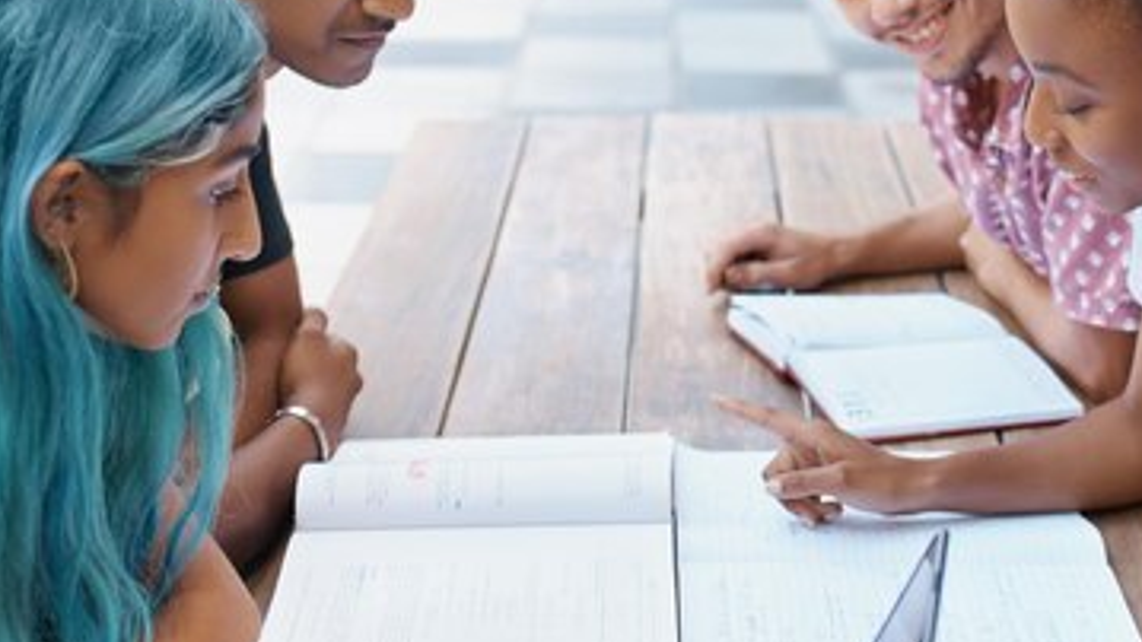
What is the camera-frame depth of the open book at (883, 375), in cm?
175.7
